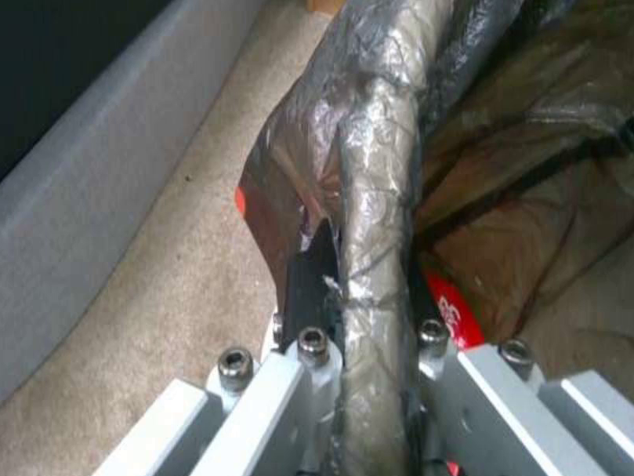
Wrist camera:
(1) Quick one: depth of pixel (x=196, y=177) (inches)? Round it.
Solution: 26 inches
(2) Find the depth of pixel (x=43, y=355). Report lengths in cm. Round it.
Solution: 50 centimetres
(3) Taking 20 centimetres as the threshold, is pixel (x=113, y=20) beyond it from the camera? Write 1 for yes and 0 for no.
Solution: 1
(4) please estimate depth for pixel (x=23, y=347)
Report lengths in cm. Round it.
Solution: 46 centimetres
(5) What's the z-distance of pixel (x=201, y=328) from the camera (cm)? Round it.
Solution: 54 centimetres
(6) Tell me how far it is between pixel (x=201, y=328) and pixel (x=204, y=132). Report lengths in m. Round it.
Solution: 0.31 metres
